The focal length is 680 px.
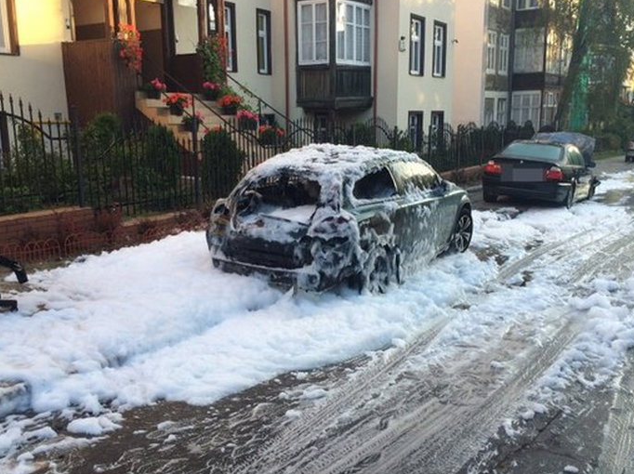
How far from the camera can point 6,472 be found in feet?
12.9

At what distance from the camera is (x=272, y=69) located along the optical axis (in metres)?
22.5

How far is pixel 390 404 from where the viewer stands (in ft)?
16.1

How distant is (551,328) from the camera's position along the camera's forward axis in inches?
261

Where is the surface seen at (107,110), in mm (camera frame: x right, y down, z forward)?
(-4442, -2688, 14261)

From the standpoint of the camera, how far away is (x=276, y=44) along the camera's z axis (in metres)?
22.3

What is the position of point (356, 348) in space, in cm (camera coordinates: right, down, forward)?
(35, 99, 597)

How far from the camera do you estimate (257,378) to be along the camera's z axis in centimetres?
531

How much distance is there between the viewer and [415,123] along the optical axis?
25593mm

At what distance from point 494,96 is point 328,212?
31.5 meters

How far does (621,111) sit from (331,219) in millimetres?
40939

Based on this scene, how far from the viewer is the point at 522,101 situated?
38.4 m

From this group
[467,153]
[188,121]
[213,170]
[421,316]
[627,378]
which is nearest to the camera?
[627,378]

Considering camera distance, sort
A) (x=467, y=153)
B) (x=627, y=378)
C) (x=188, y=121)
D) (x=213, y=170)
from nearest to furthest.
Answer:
(x=627, y=378)
(x=213, y=170)
(x=188, y=121)
(x=467, y=153)

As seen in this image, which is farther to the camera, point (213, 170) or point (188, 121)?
point (188, 121)

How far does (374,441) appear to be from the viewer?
4384 mm

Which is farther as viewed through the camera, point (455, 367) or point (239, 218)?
point (239, 218)

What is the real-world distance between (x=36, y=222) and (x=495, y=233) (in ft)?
23.9

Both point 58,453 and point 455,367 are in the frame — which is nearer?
point 58,453

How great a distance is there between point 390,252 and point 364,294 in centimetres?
72

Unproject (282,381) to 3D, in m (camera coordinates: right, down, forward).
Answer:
(-0.28, 1.14, 5.30)

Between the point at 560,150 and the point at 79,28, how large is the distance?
11263 mm

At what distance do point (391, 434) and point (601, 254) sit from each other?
6.92 metres
